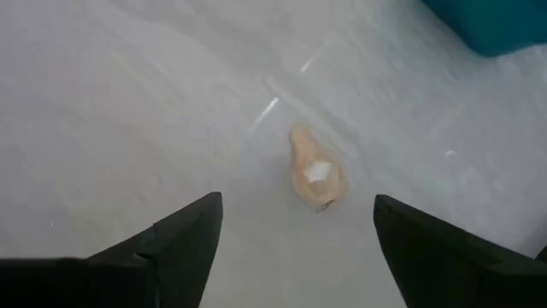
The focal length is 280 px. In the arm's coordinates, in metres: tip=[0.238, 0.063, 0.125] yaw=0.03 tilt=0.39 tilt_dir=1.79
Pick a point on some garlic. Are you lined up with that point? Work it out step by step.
Garlic: pixel (315, 171)
Going straight down, the gripper lands at: (299, 180)
Error right in the image ≈ 0.014 m
Error up in the image ≈ 0.009 m
Image right, in the arm's axes = (cos(yaw), sin(yaw)) = (cos(0.03), sin(0.03)) = (1.000, 0.030)
Image up, in the arm's axes = (-sin(yaw), cos(yaw)) = (-0.030, 1.000)
Move = error right * image right + error up * image up = 0.014 * (1.000, 0.030) + 0.009 * (-0.030, 1.000) = (0.014, 0.009) m
New position = tip + move = (0.238, 0.063) + (0.014, 0.009) = (0.252, 0.072) m
Length of the move = sqrt(0.014^2 + 0.009^2) = 0.017 m
Lined up (within 0.02 m)? 0.017 < 0.02, so yes
